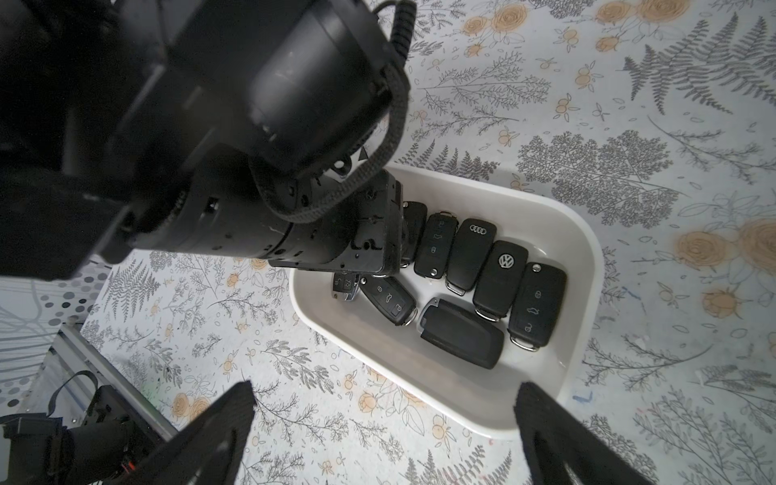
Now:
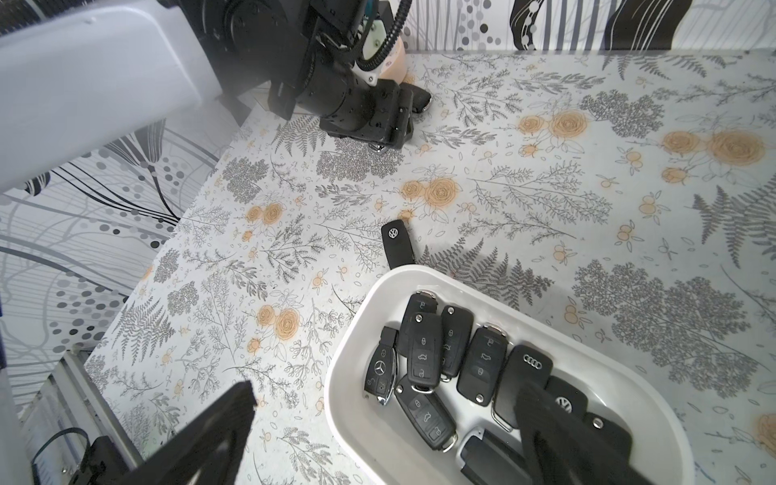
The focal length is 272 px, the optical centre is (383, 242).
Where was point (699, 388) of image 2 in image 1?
[628, 225]
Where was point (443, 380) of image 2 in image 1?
[403, 267]
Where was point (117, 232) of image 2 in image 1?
hidden
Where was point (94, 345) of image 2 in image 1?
[88, 314]
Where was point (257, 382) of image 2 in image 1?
[239, 309]
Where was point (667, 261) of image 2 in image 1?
[600, 122]
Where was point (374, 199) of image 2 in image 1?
hidden
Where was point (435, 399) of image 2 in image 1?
[395, 283]
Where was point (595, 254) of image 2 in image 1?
[535, 131]
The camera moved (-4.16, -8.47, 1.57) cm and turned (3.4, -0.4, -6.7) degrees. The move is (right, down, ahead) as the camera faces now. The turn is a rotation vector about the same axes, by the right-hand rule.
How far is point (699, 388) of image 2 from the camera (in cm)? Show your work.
Same point in image 1: (628, 225)
Lens distortion: small, but non-square pixels can throw off triangulation
Estimated depth ≈ 21.8 cm
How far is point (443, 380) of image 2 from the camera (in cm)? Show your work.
Same point in image 1: (403, 267)
Lens distortion: small, but non-square pixels can throw off triangulation
Estimated depth ≈ 27.1 cm
